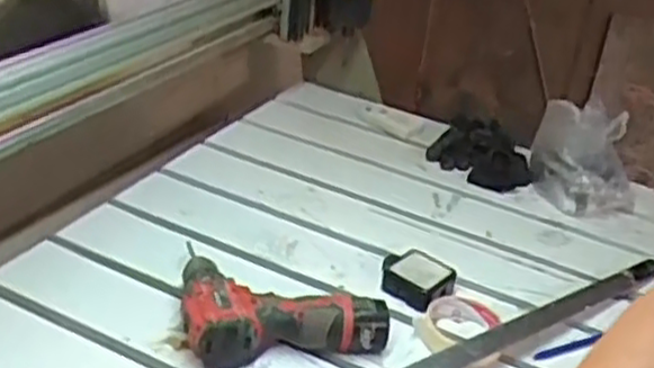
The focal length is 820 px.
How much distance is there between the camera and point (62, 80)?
1216mm

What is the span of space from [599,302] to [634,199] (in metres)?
0.259

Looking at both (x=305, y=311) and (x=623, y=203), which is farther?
(x=623, y=203)

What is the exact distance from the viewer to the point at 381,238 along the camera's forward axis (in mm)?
1026

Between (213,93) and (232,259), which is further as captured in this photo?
(213,93)

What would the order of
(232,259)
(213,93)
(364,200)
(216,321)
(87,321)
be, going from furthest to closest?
(213,93), (364,200), (232,259), (87,321), (216,321)

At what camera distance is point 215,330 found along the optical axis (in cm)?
76.5

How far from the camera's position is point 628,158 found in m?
2.483

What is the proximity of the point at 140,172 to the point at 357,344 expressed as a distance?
0.403m

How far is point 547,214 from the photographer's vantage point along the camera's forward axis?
111.8 cm

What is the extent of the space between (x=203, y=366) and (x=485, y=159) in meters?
0.537

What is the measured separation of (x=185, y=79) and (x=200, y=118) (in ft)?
0.422

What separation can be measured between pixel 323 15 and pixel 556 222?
1.532 ft

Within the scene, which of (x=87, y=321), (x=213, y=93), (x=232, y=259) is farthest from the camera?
(x=213, y=93)

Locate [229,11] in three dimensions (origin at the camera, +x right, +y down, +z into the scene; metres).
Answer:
(-0.149, -0.262, 1.250)

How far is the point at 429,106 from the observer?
115.68 inches

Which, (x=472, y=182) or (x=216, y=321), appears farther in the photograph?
(x=472, y=182)

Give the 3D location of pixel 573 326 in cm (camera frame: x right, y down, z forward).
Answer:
(26.9, 15.6, 89.3)

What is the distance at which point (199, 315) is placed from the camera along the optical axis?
774 millimetres

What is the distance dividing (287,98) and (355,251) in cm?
39.4

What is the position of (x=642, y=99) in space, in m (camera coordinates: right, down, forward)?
(0.881, -0.236, 2.290)

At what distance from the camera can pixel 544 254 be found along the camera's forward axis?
3.395 ft

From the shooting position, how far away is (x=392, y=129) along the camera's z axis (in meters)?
1.271
